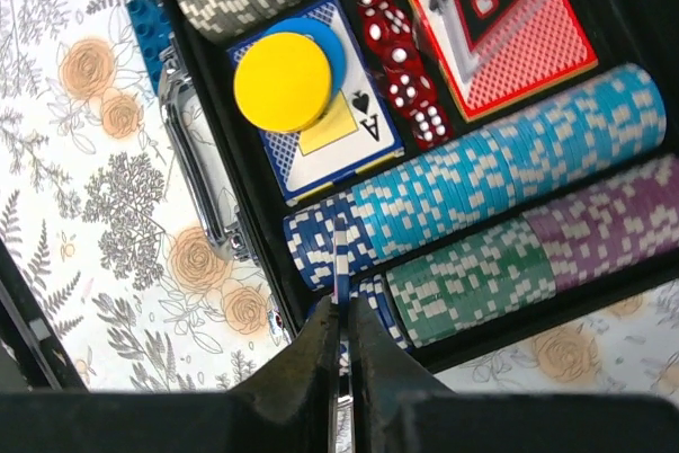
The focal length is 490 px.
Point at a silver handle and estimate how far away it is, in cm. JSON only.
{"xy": [175, 88], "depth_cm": 27.9}
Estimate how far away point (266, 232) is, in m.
0.24
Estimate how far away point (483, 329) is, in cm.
22.0
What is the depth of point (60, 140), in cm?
31.2
